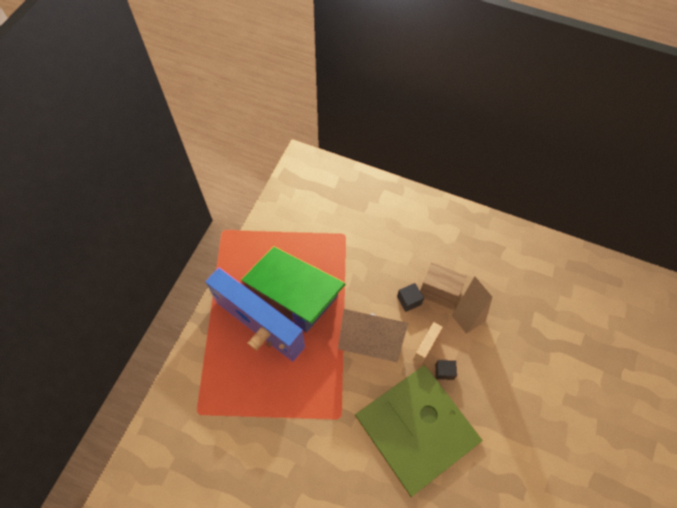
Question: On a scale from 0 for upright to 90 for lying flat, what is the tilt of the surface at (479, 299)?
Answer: 0 degrees

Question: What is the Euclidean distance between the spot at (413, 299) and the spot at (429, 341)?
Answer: 89 mm

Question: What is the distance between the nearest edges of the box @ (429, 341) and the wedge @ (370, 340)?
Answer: 27 mm

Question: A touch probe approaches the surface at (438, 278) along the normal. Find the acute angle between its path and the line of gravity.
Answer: 0 degrees

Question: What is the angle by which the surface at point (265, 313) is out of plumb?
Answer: 90 degrees

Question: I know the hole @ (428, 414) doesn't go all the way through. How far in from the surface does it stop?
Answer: 9 mm

